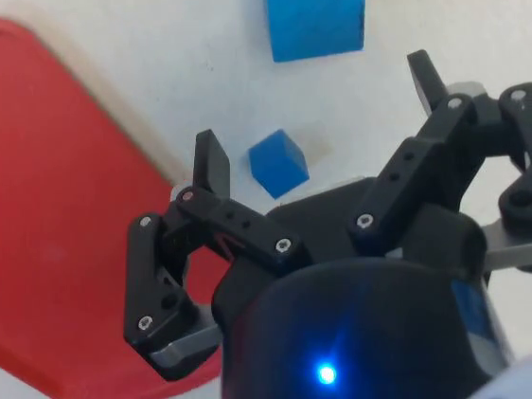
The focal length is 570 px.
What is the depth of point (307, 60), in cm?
36.5
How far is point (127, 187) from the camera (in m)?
0.427
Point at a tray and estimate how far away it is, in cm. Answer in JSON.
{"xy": [10, 191], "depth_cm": 42.4}
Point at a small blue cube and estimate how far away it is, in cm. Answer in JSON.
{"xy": [278, 162], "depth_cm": 38.1}
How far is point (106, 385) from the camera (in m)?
0.581
